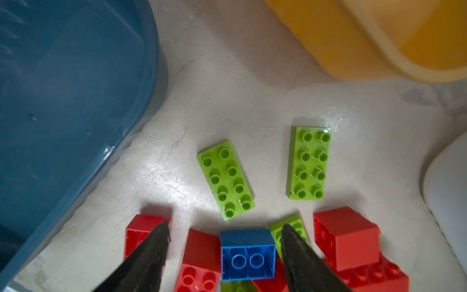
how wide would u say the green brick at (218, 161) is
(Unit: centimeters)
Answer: 3.1
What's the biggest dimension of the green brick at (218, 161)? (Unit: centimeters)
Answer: 6.2
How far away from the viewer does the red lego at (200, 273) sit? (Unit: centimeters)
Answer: 12.8
